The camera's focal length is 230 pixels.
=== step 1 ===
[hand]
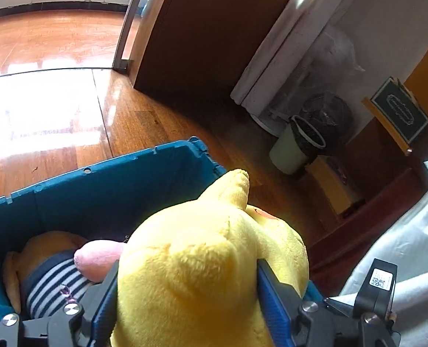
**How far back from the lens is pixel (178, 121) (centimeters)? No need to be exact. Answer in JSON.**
{"answer_cm": 99}

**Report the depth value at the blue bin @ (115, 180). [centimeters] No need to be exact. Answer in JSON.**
{"answer_cm": 32}

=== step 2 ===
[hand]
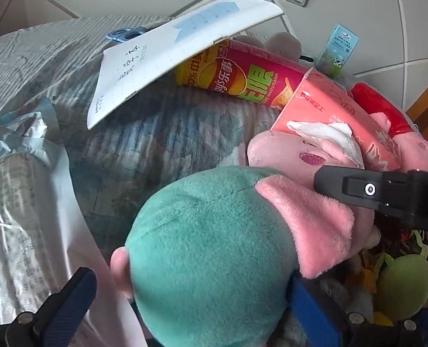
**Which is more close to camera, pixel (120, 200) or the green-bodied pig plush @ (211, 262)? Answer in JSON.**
{"answer": "green-bodied pig plush @ (211, 262)"}

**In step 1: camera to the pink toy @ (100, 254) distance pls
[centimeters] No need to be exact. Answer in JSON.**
{"answer_cm": 22}

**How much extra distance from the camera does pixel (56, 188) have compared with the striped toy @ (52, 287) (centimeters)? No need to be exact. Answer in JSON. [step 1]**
{"answer_cm": 5}

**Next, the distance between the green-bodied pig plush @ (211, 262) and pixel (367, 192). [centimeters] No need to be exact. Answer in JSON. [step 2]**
{"answer_cm": 8}

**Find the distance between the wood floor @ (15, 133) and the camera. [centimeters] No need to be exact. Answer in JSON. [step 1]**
{"answer_cm": 55}

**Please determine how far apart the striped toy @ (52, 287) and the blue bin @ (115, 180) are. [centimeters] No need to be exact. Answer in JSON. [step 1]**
{"answer_cm": 18}

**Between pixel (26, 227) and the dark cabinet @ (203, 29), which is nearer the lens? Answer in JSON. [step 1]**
{"answer": "pixel (26, 227)"}

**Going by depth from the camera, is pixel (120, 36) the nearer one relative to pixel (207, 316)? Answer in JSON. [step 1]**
{"answer": false}

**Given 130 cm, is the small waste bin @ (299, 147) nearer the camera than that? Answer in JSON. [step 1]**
{"answer": true}

